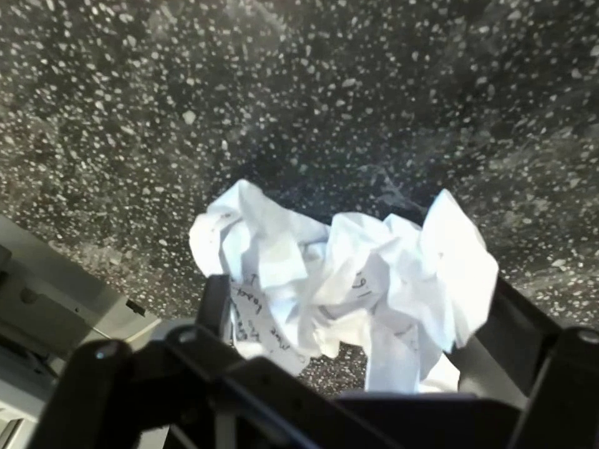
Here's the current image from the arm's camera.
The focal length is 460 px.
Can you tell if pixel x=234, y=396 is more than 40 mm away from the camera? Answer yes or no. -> Yes
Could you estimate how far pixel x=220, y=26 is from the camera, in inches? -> That's 5 in.
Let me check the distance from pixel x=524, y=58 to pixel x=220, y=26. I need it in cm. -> roughly 9 cm
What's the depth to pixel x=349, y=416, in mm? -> About 79 mm.
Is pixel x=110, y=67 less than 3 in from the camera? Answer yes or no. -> No
